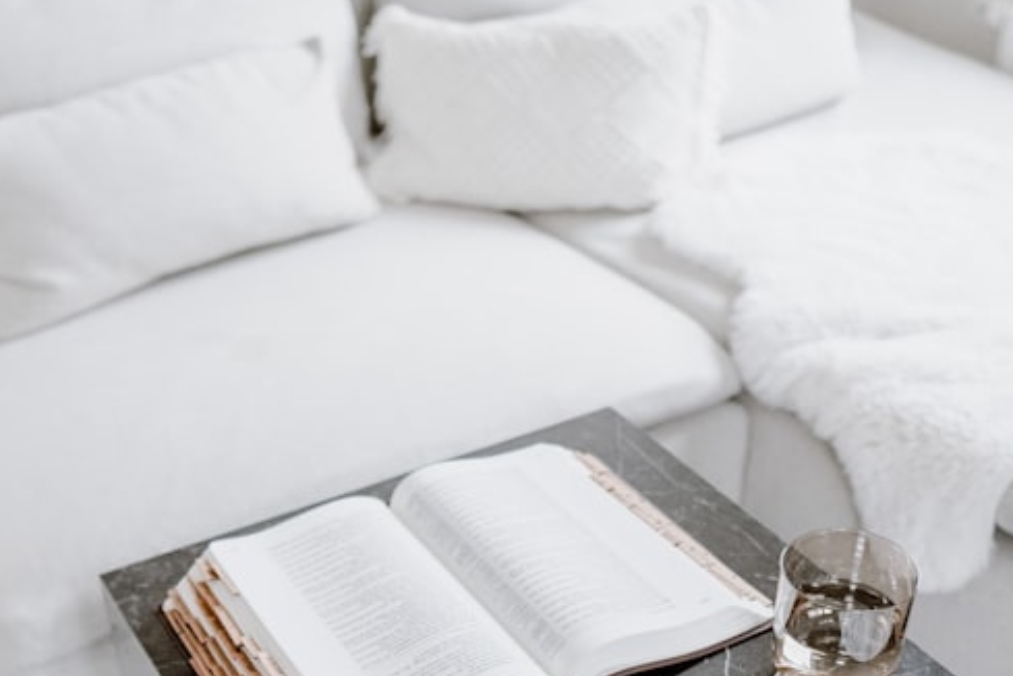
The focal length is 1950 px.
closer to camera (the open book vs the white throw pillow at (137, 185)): The open book
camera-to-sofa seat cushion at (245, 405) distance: 5.4 ft
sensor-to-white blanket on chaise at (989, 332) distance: 5.5 ft
